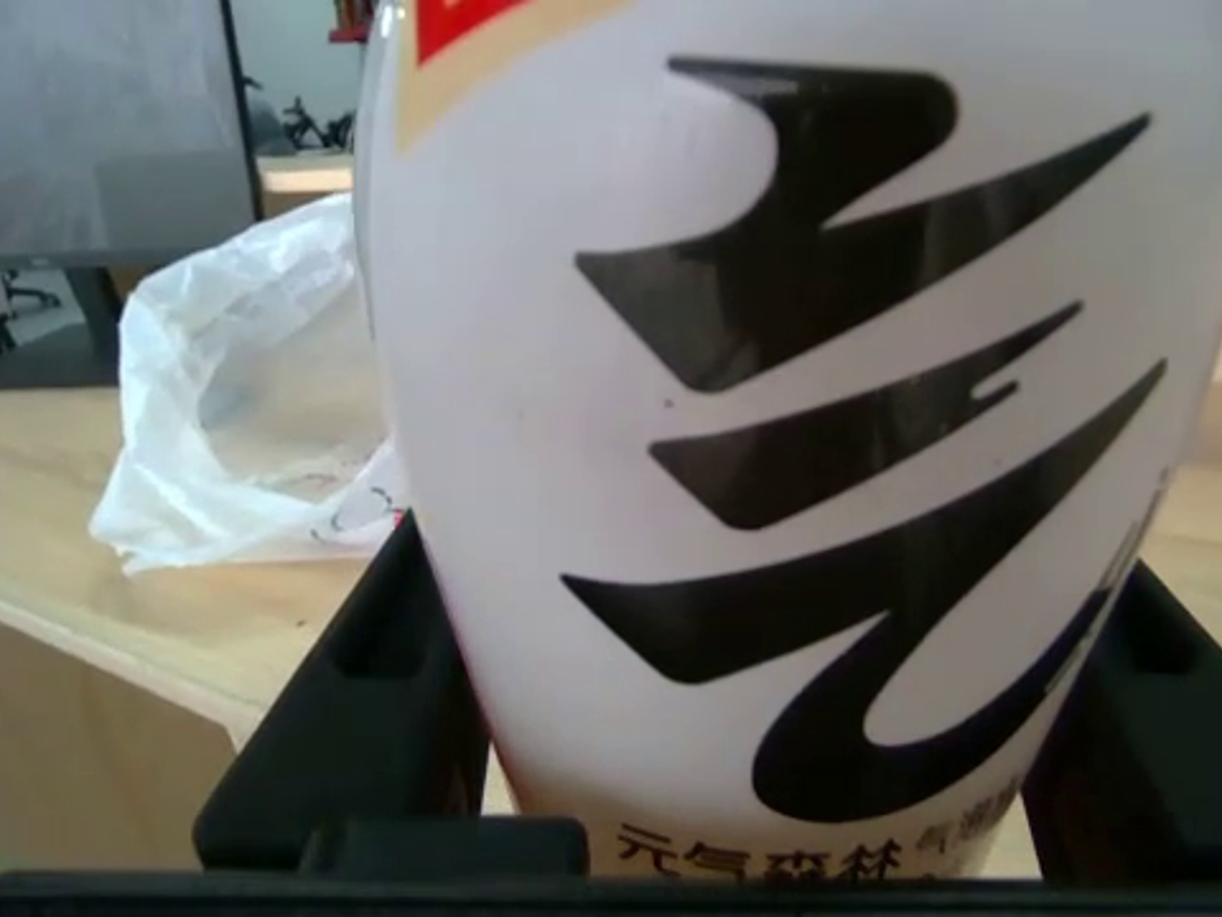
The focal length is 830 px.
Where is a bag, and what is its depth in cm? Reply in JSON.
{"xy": [248, 396], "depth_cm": 65.8}
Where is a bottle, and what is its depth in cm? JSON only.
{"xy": [795, 373], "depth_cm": 5.6}
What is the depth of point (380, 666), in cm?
8.4
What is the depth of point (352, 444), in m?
0.639
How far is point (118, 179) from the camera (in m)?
0.824
